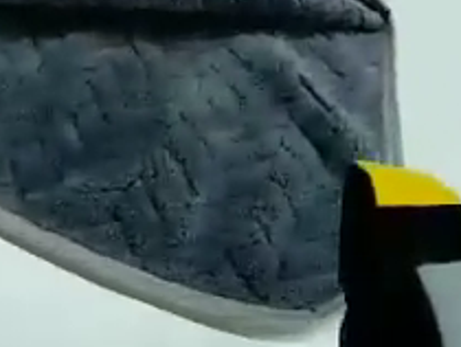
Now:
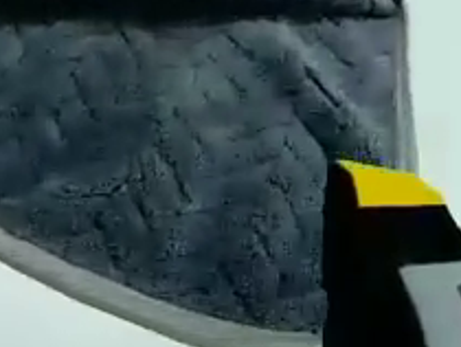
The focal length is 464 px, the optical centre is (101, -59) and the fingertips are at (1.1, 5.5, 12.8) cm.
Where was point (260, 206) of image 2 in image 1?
[260, 199]
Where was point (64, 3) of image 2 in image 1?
[77, 17]
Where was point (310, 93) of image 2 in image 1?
[304, 99]
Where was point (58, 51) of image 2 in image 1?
[73, 61]
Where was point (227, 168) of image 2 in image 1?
[228, 165]
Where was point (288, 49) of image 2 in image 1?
[284, 60]
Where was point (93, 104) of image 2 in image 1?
[105, 108]
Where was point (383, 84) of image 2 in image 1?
[371, 92]
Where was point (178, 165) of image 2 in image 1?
[187, 163]
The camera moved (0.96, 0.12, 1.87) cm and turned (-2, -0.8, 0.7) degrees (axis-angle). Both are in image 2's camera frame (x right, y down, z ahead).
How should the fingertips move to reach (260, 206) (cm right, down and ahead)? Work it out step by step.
Same point in image 1: (260, 199)
Lens distortion: noticeable, but triangulation still works here
Without the rotation = (260, 199) rotated by (2, 0.8, -0.7) degrees = (267, 177)
Shift in y = 177 − 206 = -29 px
Pixels from centre = 177 − (-59) = 236 px
Depth = (focal length × move down − pixels from centre × move ahead) ÷ shift = (464 × 0.12 − 236 × 1.87) ÷ (-29) = (55.68 − 441.32) ÷ (-29) = -385.64 ÷ (-29) = 13.3 cm
Right of the camera ≈ 5.4 cm
Down from the camera ≈ 9.0 cm
Offset = (right, down, depth) − fingertips = (5.4, 9.0, 13.3) − (1.1, 5.5, 12.8) = (4.3, 3.5, 0.5) cm
Between the fingers? no
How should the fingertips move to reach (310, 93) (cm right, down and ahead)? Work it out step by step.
Same point in image 1: (304, 99)
Lens distortion: too large to triangulate
Estimated depth ≈ 17.4 cm
Right of the camera ≈ 8.8 cm
Down from the camera ≈ 6.4 cm
Offset = (right, down, depth) − fingertips = (8.8, 6.4, 17.4) − (1.1, 5.5, 12.8) = (7.7, 0.9, 4.6) cm
Between the fingers? no
